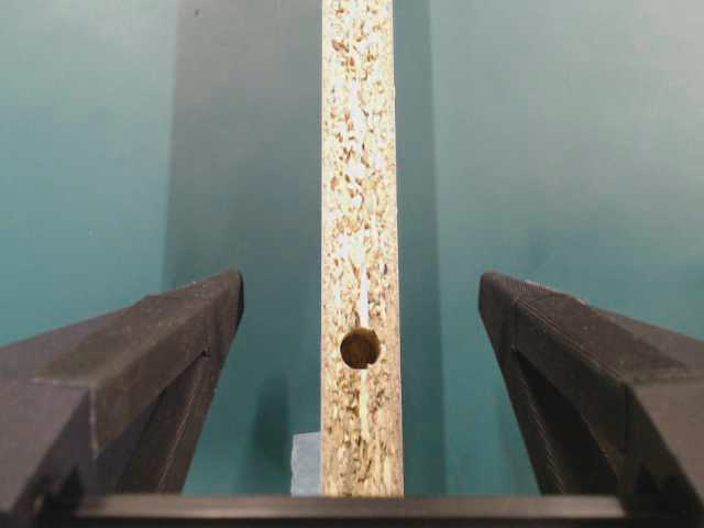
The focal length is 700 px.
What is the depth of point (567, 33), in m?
0.21
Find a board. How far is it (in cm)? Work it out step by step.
Position in the image: (361, 165)
Edges: (321, 248), (398, 248)
Span in pixels = 398 - 321 = 77 px
True span ~ 1.5 cm
Depth = focal length * true span / span in pixels = 700 * 1.5 / 77 = 13.6 cm
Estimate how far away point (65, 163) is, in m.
0.19
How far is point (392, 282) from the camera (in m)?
0.13
